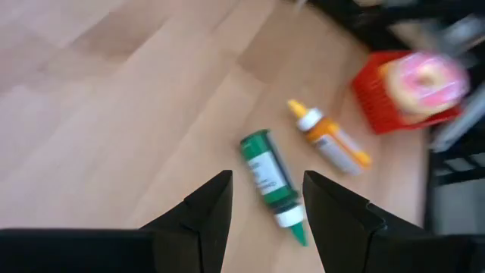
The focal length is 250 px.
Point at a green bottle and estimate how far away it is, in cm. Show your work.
Location: (258, 148)
Edge pixels: (251, 134), (302, 244)
Apparent size = √((302 - 251)² + (244 - 134)²) = 121 px
Physical size ≈ 11.8 cm
Distance from the camera = focal length × physical size / apparent size = 250 × 11.8 / 121 = 24.4 cm
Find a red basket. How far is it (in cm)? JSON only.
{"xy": [381, 111], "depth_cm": 33.3}
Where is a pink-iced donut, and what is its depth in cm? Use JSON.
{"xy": [427, 79], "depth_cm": 29.8}
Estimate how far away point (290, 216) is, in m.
0.23
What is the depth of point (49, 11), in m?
0.24
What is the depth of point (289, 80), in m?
0.33
